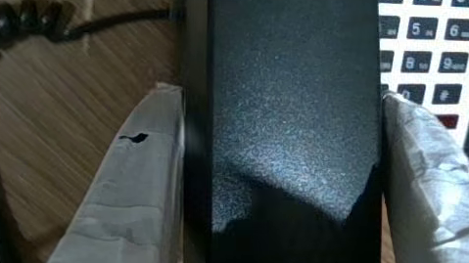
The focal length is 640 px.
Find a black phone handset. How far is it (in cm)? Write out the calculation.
Pixel: (284, 25)
Opposite edges: (205, 123), (382, 123)
Span in the image = 382 - 205 = 177 px
True span ≈ 2.8 cm
Depth = focal length · true span / span in the image = 640 · 2.8 / 177 = 10.1 cm
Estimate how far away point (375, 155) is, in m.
0.100
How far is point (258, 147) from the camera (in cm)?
9.7
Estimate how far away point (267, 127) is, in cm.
9.7
